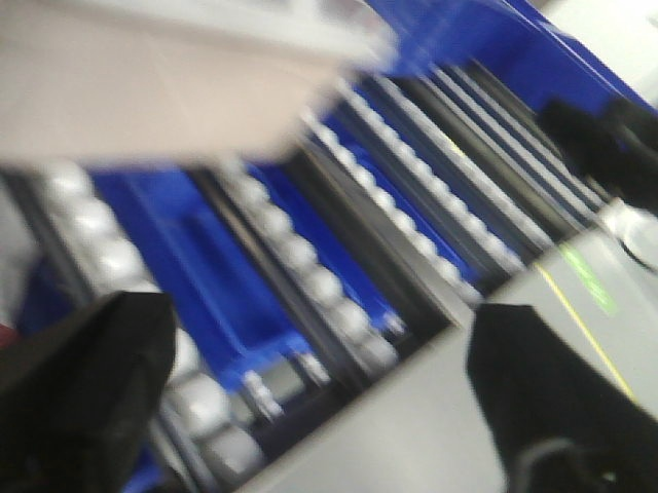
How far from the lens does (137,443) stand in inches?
4.28

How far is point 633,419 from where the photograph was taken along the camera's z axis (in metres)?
0.085

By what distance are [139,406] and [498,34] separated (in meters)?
1.110

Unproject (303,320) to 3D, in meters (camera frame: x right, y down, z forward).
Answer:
(-0.012, 0.089, 0.462)

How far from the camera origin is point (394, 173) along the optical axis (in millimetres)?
797

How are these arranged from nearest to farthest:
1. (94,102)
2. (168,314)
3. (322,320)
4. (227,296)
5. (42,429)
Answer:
1. (42,429)
2. (168,314)
3. (94,102)
4. (322,320)
5. (227,296)

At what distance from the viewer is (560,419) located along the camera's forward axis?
90 mm

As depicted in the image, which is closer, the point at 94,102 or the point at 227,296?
the point at 94,102

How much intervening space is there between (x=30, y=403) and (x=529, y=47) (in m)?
1.170

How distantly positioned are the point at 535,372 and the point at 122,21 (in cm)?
26.0

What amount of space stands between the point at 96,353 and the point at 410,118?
0.821 meters

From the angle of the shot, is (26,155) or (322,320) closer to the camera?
(26,155)

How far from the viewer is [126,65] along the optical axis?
0.298 meters

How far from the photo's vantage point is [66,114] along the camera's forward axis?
30.5 cm

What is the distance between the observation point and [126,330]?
113 millimetres

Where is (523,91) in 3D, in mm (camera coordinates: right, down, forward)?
(440, -280, 1087)

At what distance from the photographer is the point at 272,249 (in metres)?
0.513

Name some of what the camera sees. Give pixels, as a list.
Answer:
- bin (155, 92)
